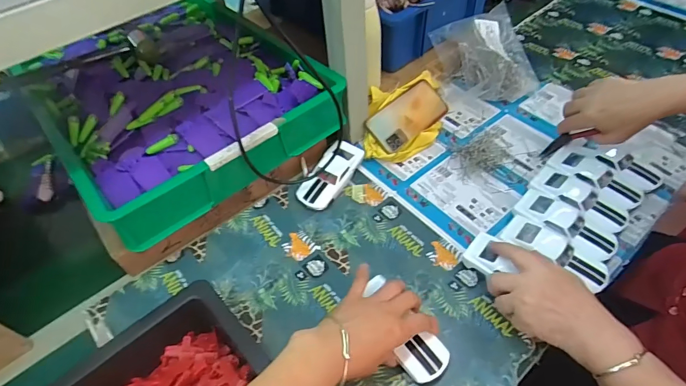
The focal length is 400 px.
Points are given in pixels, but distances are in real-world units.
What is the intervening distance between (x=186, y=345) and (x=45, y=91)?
48.0 cm

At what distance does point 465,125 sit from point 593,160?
20.5 cm

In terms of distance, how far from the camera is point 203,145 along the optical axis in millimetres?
541

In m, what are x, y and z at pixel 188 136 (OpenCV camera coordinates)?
(-0.211, -0.077, 0.544)

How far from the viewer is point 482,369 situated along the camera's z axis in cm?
45.3

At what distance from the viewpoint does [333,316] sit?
0.406m

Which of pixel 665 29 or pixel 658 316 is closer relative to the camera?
pixel 658 316

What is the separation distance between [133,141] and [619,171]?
2.313 feet

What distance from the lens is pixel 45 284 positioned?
0.650 m

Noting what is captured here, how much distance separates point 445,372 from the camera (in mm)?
445

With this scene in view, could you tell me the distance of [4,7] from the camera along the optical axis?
33.6cm

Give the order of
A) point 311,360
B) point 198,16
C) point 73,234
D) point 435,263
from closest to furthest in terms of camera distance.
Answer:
point 311,360 → point 435,263 → point 73,234 → point 198,16

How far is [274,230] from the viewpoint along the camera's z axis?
23.22 inches

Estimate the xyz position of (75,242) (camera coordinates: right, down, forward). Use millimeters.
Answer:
(-455, 83, 679)

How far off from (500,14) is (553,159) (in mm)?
322

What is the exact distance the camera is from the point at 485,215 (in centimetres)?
58.7

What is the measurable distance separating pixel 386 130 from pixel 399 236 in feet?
0.626

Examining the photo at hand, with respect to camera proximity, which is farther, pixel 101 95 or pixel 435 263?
pixel 101 95

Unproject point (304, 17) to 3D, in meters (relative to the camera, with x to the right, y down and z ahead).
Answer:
(-0.081, -0.365, 0.834)

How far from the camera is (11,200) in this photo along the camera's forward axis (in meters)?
0.674

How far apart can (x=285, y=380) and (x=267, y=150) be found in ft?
1.010

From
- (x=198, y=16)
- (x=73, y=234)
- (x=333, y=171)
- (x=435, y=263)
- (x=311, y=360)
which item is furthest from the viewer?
(x=198, y=16)

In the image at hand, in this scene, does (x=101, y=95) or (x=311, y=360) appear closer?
(x=311, y=360)
